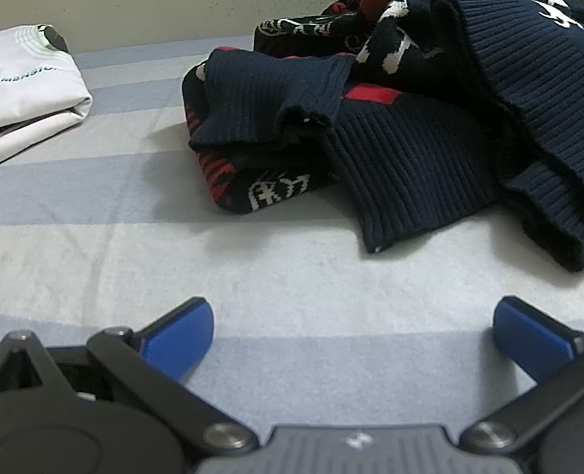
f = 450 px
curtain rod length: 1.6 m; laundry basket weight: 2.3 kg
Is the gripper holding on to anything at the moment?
No, its fingers are open with nothing between them.

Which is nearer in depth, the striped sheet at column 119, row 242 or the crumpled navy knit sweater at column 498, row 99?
The crumpled navy knit sweater.

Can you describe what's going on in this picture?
A gripper with blue pads is poised over a pale striped surface, with dark ribbed knitwear with red and white patterns bunched up ahead and a folded white cloth off to the left.

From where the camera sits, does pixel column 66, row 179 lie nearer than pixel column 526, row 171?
No.

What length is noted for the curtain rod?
The curtain rod is noted as 1.6 m long.

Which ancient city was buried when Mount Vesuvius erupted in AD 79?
Pompeii

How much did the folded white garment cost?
Can't tell from the photo.

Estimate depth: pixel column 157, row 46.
Approximately 41.8 cm.

